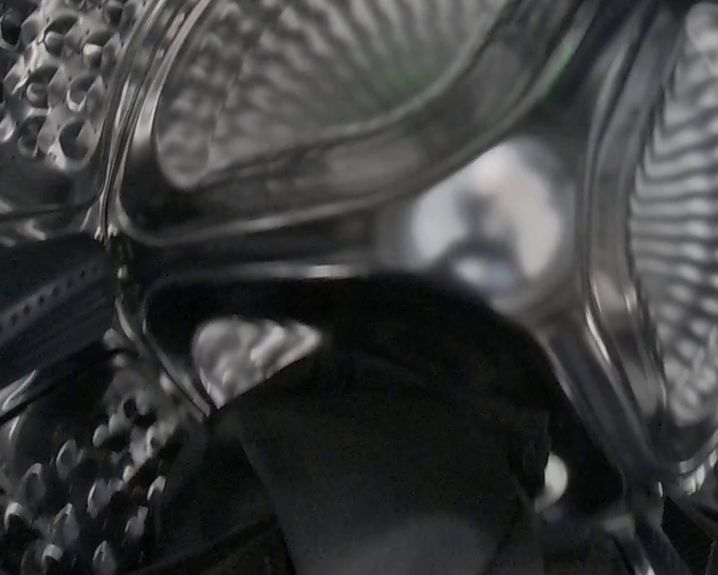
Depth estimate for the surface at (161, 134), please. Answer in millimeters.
~239 millimeters
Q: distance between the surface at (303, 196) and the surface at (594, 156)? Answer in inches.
~5.8 inches
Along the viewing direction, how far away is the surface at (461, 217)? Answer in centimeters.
~17.1 centimeters
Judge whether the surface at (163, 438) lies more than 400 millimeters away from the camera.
no
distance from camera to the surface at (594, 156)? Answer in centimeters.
~14.8 centimeters
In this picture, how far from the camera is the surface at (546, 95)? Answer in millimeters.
~145 millimeters
